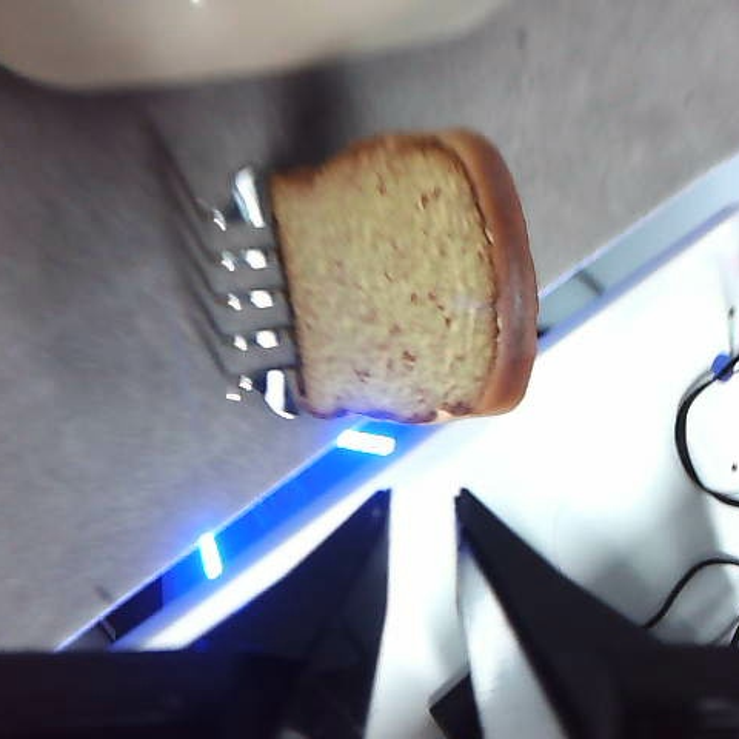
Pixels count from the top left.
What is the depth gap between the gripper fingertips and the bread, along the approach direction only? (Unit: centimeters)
13.8
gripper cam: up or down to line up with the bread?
up
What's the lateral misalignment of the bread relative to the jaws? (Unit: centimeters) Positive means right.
-0.7
